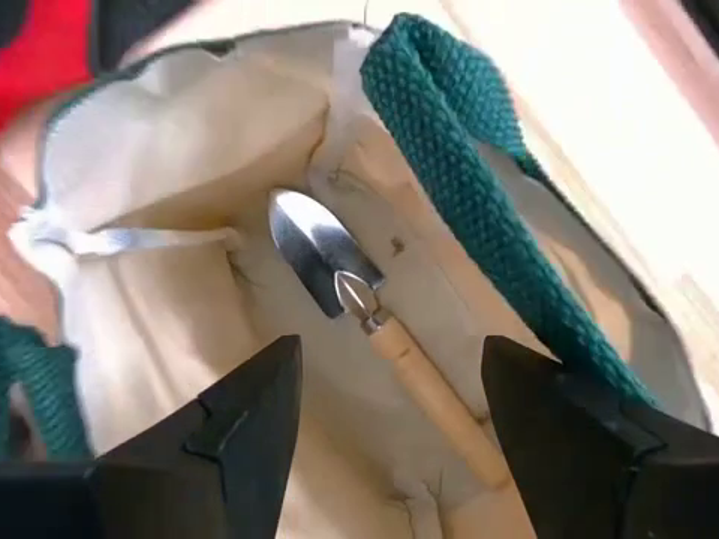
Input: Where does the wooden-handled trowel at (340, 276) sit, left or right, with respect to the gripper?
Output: Left.
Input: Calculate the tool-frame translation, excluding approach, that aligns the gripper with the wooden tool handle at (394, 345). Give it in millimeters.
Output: Move 8 mm right and 57 mm down.
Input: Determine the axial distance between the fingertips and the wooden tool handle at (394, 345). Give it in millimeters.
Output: It's 106 mm.
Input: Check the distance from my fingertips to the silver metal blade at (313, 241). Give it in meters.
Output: 0.124 m.
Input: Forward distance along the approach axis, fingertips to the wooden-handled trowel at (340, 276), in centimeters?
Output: 11.7 cm or so.
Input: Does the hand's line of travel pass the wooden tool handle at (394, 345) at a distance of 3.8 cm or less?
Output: No
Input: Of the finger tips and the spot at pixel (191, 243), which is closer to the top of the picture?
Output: The spot at pixel (191, 243) is nearer the top of the picture than the finger tips.
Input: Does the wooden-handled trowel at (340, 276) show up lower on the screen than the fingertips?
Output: No.
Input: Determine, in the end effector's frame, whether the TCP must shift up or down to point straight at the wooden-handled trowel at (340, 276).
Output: The gripper should go down.
